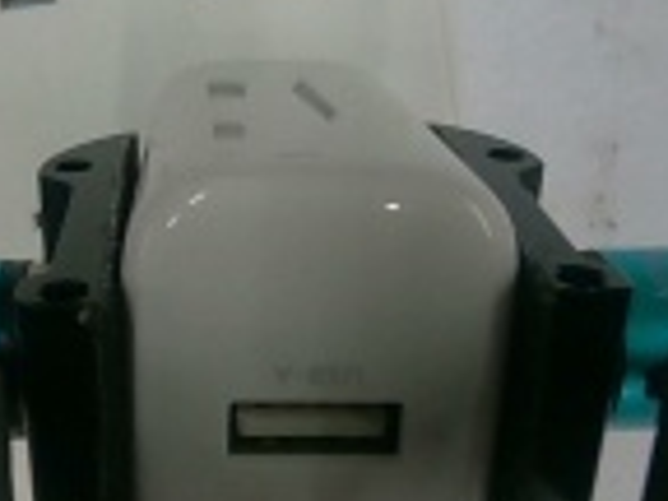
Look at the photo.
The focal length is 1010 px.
depth to pixel (x=535, y=280) (inches):
3
depth to pixel (x=6, y=173) (inches):
5
depth to pixel (x=443, y=303) (inches):
3
depth to pixel (x=206, y=76) (inches):
5
depth to pixel (x=57, y=396) (inches):
3
depth to pixel (x=183, y=173) (inches):
3
